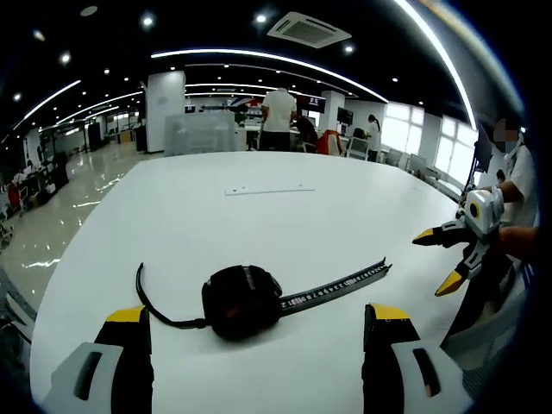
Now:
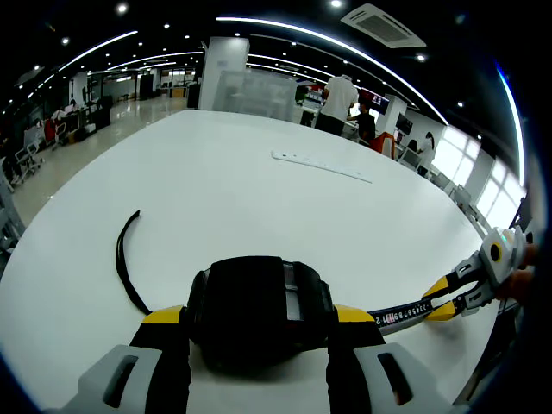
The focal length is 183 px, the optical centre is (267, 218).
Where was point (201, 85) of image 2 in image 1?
[146, 127]
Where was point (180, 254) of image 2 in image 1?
[184, 283]
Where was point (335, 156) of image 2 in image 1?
[278, 175]
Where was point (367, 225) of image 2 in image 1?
[311, 228]
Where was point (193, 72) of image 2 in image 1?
[136, 113]
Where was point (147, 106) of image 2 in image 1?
[98, 156]
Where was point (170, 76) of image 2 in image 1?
[115, 121]
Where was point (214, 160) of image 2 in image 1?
[182, 209]
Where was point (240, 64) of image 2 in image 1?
[179, 97]
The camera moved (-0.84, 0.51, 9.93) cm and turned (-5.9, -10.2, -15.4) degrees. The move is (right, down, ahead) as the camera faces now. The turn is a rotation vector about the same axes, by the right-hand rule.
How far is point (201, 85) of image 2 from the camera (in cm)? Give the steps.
Match in image 1: (146, 127)
Lens distortion: too large to triangulate
Depth by eye: about 361.9 cm
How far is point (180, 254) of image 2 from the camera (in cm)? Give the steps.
Match in image 1: (184, 283)
Lens distortion: too large to triangulate
Depth by eye: about 17.2 cm
